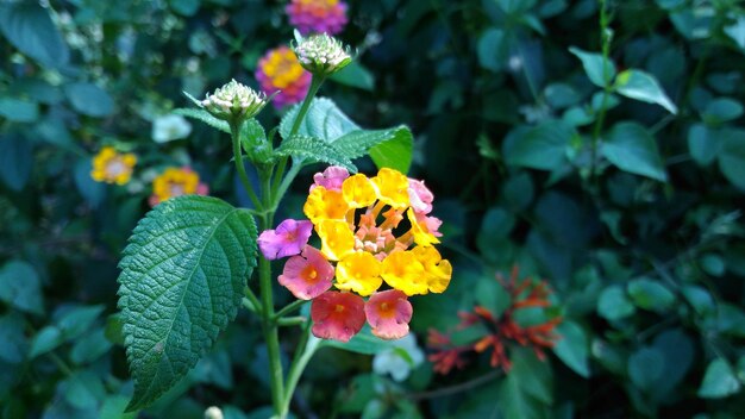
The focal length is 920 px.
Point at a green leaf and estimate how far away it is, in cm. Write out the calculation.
Location: (181, 286)
Opposite edges: (131, 410), (214, 198)
Size in the image = √((214 - 131)² + (410 - 198)²) = 228 px
True size ≈ 3.7 cm
Depth = focal length × true size / size in the image = 920 × 3.7 / 228 = 14.9 cm
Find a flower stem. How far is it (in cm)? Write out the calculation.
Location: (294, 131)
Opposite edges: (276, 201), (317, 76)
Size in the image = √((317 - 276)² + (201 - 76)²) = 132 px
True size ≈ 2.4 cm
Depth = focal length × true size / size in the image = 920 × 2.4 / 132 = 16.7 cm
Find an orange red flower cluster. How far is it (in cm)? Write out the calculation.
Location: (499, 329)
Opposite edges: (431, 361), (549, 304)
Size in the image = √((549 - 431)² + (361 - 304)²) = 131 px
True size ≈ 3.7 cm
Depth = focal length × true size / size in the image = 920 × 3.7 / 131 = 26.0 cm
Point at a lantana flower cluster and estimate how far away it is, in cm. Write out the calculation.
Location: (361, 252)
Opposite edges: (313, 333), (418, 181)
Size in the image = √((418 - 313)² + (333 - 181)²) = 185 px
True size ≈ 3.2 cm
Depth = focal length × true size / size in the image = 920 × 3.2 / 185 = 15.9 cm
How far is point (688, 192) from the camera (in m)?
0.294
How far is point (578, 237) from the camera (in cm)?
28.4
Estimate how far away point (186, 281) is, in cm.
15.1
